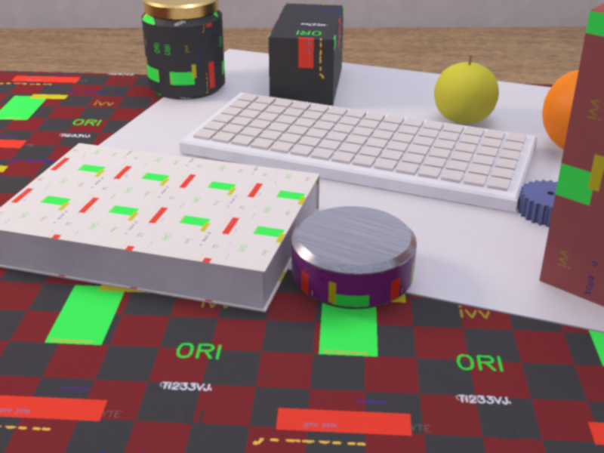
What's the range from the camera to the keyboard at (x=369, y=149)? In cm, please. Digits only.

69.9

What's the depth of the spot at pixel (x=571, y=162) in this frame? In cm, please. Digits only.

50.5

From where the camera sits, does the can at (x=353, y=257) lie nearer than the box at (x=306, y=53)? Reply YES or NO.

YES

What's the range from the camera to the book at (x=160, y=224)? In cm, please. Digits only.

55.8

